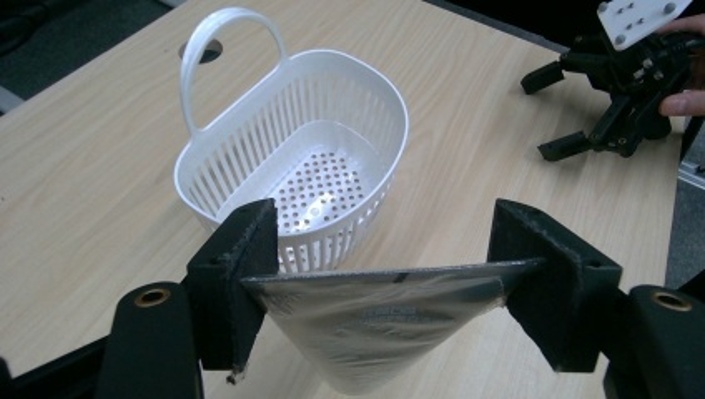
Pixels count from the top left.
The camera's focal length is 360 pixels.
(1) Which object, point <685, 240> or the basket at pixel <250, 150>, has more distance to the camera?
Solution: Point <685, 240> is more distant.
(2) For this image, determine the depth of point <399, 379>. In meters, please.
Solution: 0.251m from the camera.
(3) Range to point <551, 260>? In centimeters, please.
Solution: Close to 7.5cm.
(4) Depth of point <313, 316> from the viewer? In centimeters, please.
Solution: Roughly 7.9cm from the viewpoint.
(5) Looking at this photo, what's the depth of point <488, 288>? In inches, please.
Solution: Maybe 2.9in.
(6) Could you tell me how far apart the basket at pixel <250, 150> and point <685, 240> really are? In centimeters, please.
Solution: Somewhere around 136.0cm.
